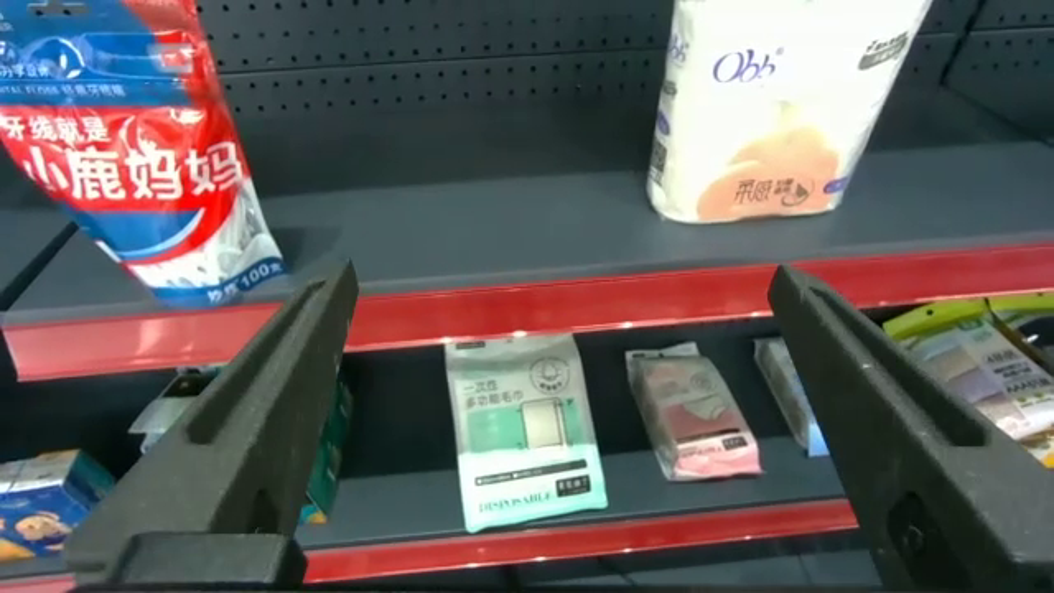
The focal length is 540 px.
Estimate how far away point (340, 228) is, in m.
0.451
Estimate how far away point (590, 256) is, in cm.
40.5
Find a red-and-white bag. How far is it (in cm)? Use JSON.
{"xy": [142, 157], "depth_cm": 32.2}
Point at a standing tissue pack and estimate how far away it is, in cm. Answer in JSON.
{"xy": [774, 107], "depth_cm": 36.3}
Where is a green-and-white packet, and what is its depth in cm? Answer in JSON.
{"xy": [526, 424], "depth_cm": 69.3}
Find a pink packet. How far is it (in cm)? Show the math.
Position in the image: (692, 410)
Edge pixels: (647, 430), (734, 398)
Apparent size = √((734 − 647)² + (430 − 398)²) = 93 px
Actual size ≈ 12.6 cm
Distance from the camera = focal length × actual size ÷ apparent size = 540 × 12.6 ÷ 93 = 73.2 cm
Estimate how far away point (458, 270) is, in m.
0.400
